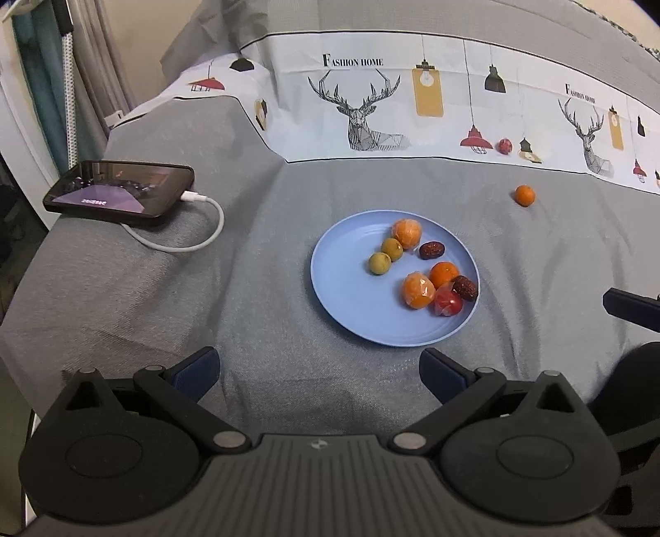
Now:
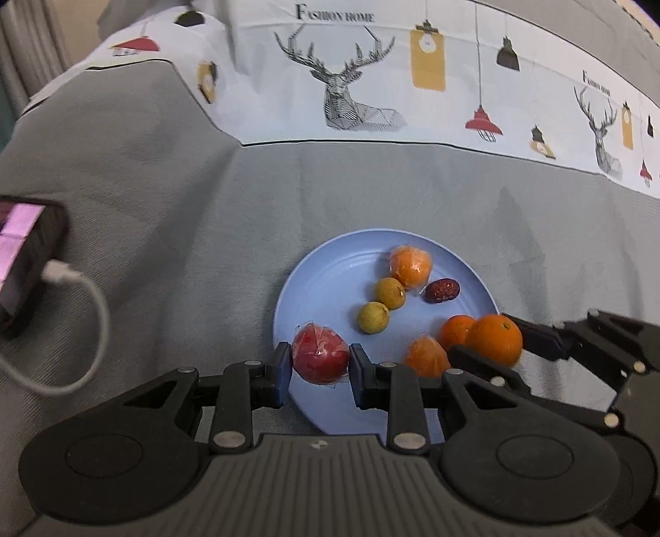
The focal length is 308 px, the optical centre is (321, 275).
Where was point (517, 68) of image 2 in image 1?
[503, 91]
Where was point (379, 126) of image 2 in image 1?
[390, 147]
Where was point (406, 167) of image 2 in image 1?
[410, 175]
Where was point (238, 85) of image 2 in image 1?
[282, 118]
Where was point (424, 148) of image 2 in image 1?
[425, 161]
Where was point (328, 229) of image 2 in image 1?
[350, 215]
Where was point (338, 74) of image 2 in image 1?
[358, 109]
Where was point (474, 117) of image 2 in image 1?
[468, 136]
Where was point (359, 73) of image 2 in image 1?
[374, 107]
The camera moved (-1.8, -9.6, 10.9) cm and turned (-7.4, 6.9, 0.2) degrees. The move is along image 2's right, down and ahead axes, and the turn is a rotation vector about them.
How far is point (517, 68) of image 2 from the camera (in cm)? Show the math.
In image 1: (503, 91)
Lens distortion: too large to triangulate
Depth by eye ≈ 38.7 cm
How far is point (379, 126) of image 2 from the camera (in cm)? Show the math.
In image 1: (390, 147)
Lens distortion: too large to triangulate
Depth by eye ≈ 41.5 cm
